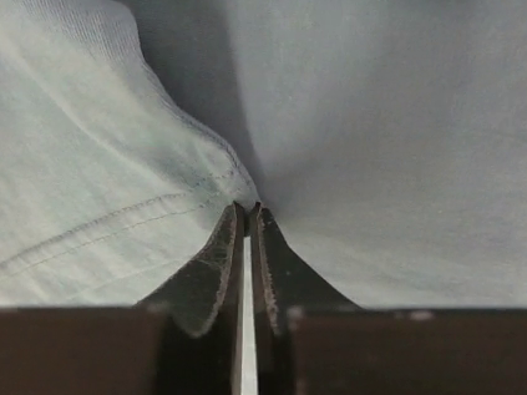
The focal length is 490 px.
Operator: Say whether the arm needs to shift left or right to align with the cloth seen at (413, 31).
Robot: I'd say right.
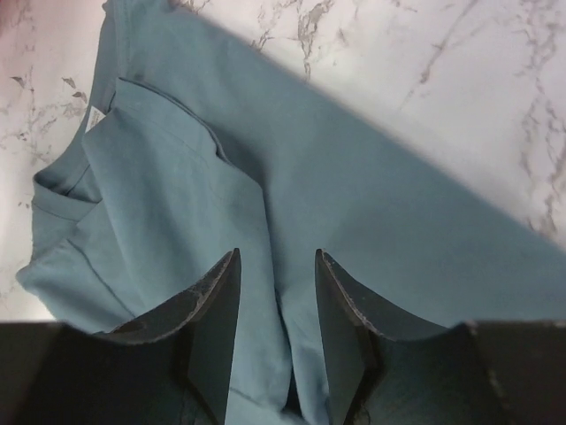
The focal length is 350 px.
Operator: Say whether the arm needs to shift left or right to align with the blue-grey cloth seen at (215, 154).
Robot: I'd say left.
